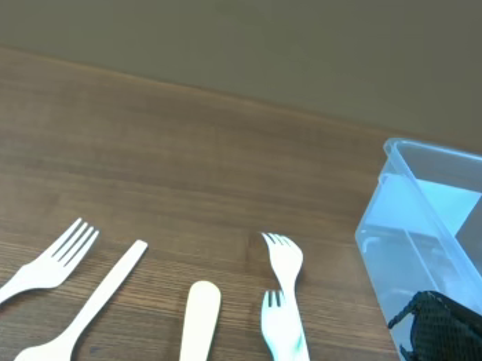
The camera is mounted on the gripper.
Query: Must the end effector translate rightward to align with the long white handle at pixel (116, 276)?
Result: no
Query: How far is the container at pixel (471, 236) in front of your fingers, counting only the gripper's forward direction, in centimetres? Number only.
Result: 26.9
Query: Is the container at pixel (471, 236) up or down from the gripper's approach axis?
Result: down
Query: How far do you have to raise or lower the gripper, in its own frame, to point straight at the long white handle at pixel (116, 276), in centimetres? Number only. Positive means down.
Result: 14.1
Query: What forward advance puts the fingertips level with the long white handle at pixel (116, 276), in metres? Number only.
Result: 0.173
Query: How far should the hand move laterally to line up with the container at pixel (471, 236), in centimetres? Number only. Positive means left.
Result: -25.2
